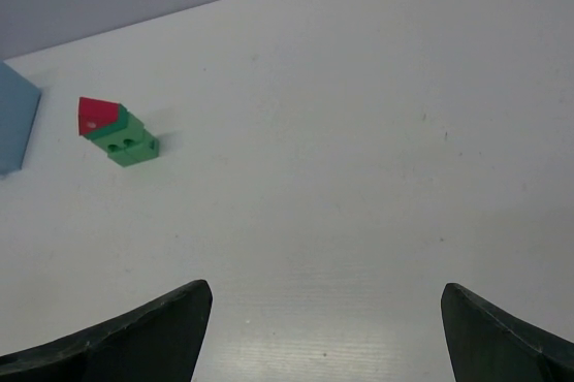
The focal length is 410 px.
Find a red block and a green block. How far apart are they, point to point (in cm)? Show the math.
Red block: at (97, 114), depth ≈ 49.4 cm
Green block: at (129, 135), depth ≈ 52.5 cm
Gap in the image plane ≈ 3.0 cm
Depth gap = 52.5 - 49.4 = 3.1 cm
Distance = √(gap in the image plane² + depth gap²) = √(3.0² + 3.1²) = 4.3 cm
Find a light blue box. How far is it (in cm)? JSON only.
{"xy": [19, 96], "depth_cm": 66.5}
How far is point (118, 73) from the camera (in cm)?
65.9
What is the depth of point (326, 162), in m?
0.479
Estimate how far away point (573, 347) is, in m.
0.086
